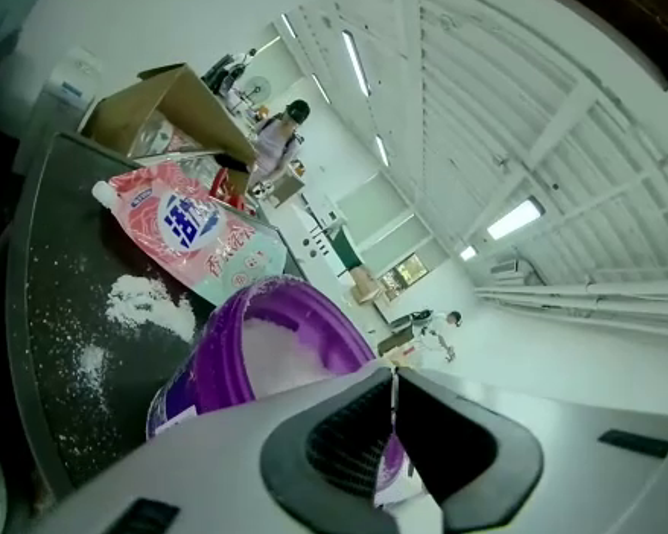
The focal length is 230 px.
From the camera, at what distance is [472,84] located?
1494 millimetres

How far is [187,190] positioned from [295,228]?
3.021 meters

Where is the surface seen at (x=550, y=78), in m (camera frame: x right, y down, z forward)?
(1.311, -1.241, 0.775)

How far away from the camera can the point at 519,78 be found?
39.37 inches

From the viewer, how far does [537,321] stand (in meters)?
2.298

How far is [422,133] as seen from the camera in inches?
122.19

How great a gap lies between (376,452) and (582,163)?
82.52 inches

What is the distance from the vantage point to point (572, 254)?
5.025ft

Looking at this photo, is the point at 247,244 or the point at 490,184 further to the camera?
the point at 490,184

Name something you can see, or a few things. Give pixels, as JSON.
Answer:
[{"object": "thin white handle", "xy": [419, 533]}, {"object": "tub", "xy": [260, 347]}]

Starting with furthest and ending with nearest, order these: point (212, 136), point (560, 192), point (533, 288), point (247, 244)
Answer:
1. point (533, 288)
2. point (560, 192)
3. point (212, 136)
4. point (247, 244)

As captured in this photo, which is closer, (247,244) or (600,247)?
(247,244)

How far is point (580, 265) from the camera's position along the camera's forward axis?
1.485 m

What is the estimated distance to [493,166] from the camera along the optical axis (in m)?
2.074

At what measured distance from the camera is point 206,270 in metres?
0.302

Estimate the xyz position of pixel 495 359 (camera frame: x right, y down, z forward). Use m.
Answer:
(2.024, 1.259, 2.390)

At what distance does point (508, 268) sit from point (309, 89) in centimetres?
567.3

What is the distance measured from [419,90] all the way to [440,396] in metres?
3.351
